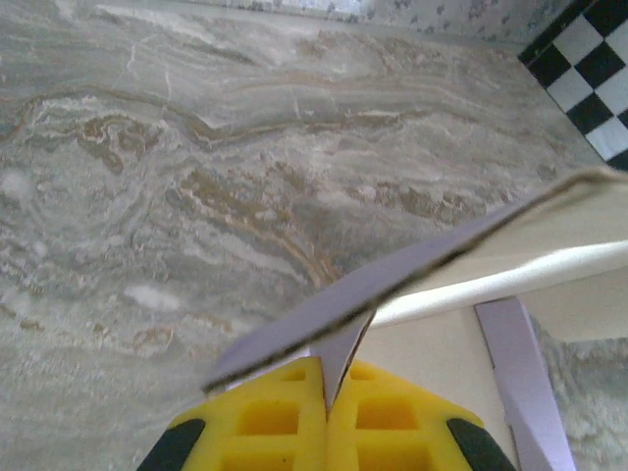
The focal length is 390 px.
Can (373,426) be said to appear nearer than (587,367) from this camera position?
Yes

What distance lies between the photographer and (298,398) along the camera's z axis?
2.76 inches

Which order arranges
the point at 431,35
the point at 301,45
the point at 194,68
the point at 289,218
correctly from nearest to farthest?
the point at 289,218 < the point at 194,68 < the point at 301,45 < the point at 431,35

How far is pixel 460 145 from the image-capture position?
1.311ft

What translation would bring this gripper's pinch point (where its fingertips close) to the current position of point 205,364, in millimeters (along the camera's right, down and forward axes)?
(-70, 43, 140)

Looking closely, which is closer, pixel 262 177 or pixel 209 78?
pixel 262 177

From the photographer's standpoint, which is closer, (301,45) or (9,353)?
(9,353)

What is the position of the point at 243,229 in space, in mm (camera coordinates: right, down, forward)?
(-54, -5, 278)

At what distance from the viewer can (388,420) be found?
71 millimetres

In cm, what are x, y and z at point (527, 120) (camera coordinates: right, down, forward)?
(25.3, -14.1, 46.4)

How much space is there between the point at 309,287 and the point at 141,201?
129mm

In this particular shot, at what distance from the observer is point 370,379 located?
0.077 m

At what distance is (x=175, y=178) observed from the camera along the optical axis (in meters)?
0.275

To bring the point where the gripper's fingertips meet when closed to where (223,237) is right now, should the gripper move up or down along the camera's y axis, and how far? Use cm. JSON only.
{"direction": "up", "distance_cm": 3.4}

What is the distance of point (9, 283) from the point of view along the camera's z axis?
0.214 m

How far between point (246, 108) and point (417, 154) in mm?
166

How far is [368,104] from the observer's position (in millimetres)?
377

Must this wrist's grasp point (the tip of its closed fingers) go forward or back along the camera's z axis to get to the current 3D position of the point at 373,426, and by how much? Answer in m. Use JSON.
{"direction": "back", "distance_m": 0.021}

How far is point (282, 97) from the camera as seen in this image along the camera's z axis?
1.119 feet

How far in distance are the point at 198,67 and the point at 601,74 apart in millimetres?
460

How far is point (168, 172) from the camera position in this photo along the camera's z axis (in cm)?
27.5

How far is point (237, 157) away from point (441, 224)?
186mm

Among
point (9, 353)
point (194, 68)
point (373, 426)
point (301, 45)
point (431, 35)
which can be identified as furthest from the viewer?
point (431, 35)

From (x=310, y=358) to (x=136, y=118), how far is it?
0.263 metres

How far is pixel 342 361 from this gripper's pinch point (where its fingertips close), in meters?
0.017

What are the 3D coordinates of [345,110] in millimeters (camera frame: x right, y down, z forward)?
(26, -118, 362)

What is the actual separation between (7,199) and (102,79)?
11.3 centimetres
